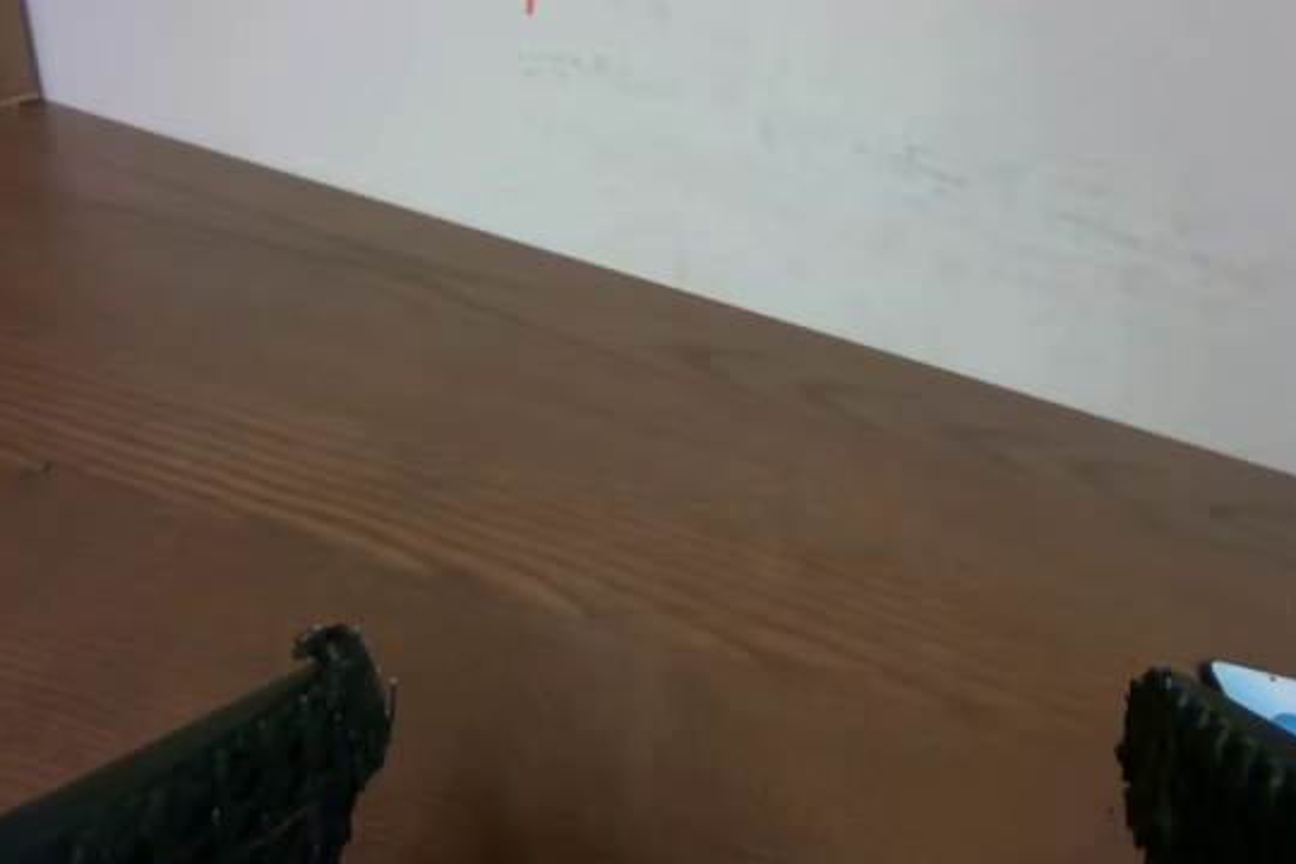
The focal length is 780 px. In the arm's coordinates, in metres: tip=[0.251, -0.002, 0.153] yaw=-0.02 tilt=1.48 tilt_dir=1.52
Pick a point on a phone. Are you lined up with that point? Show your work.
Phone: pixel (1294, 704)
Going straight down, the gripper lands: below the image
Gap right in the image: about 0.323 m
Gap up in the image: about 0.191 m
Image right, in the arm's axes = (cos(yaw), sin(yaw)) = (cos(-0.02), sin(-0.02)) = (1.000, -0.020)
Image up, in the arm's axes = (-sin(yaw), cos(yaw)) = (0.020, 1.000)
Move = gap right * image right + gap up * image up = 0.323 * (1.000, -0.020) + 0.191 * (0.020, 1.000) = (0.327, 0.185) m
Goal = tip + move = (0.251, -0.002) + (0.327, 0.185) = (0.578, 0.183) m
Length of the move = sqrt(0.327^2 + 0.185^2) = 0.376 m
Lined up (within 0.02 m)? 0.376 >= 0.02, so no
